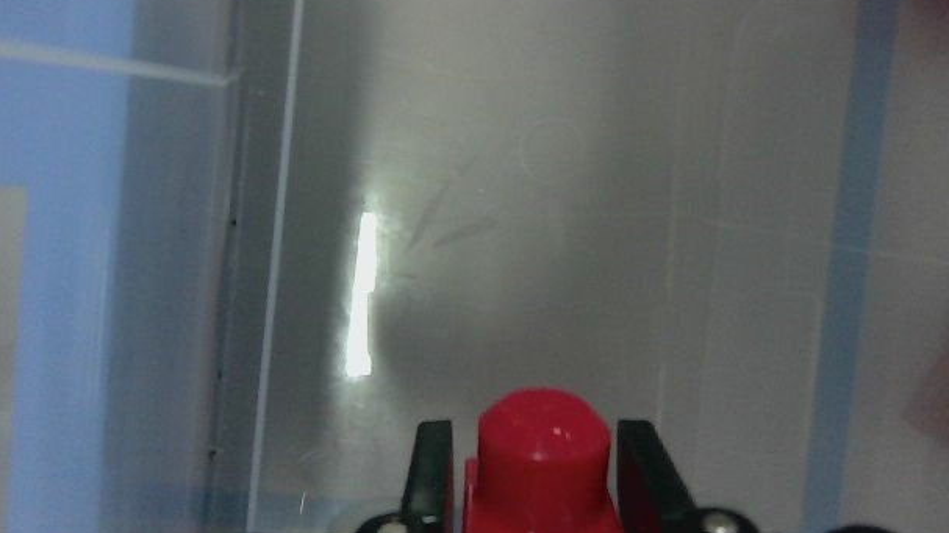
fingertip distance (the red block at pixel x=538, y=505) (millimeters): 35
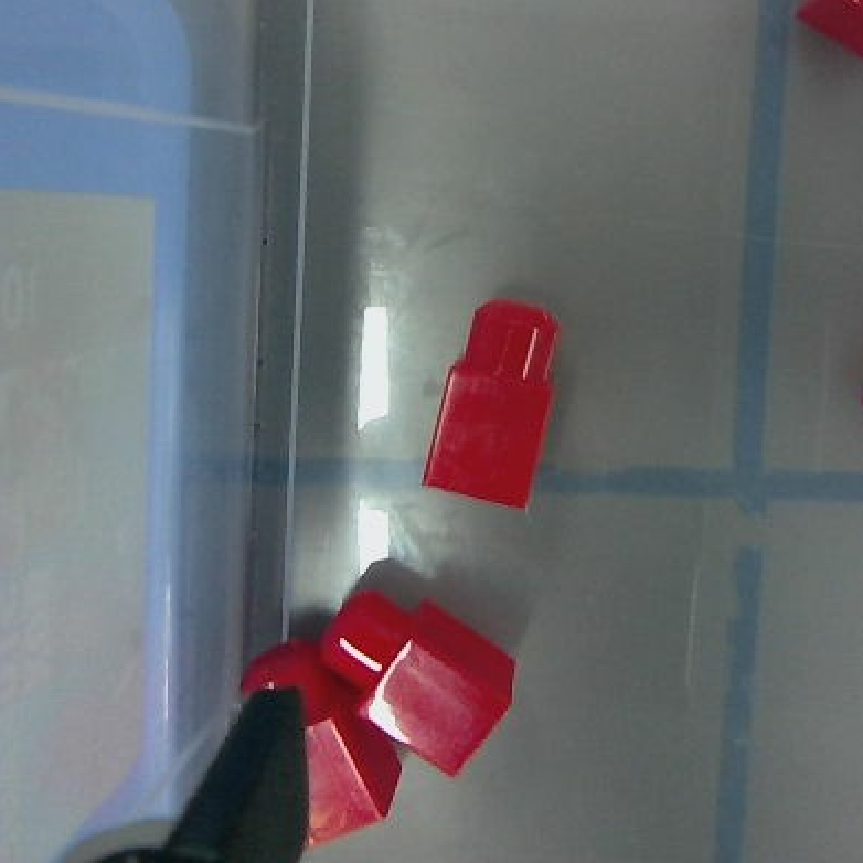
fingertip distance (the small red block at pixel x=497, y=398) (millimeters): 141
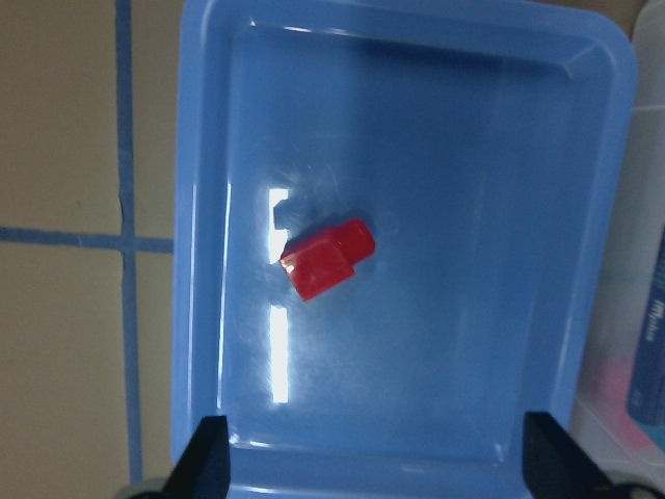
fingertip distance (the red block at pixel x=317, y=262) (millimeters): 143
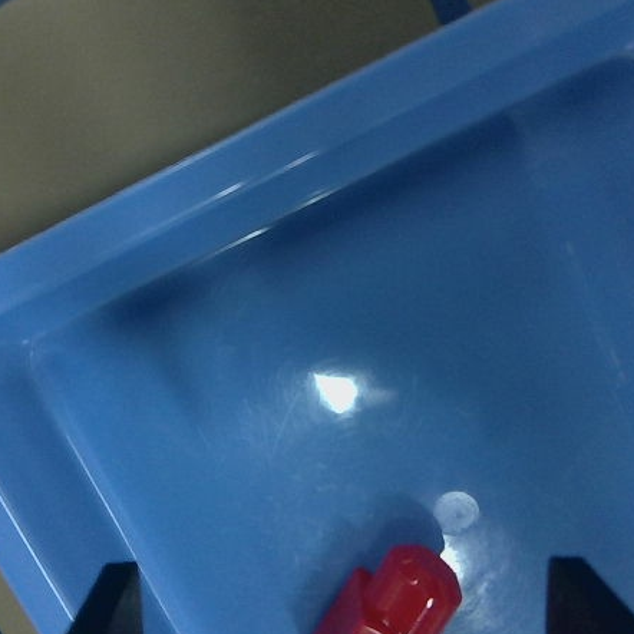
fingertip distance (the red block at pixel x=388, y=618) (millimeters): 55
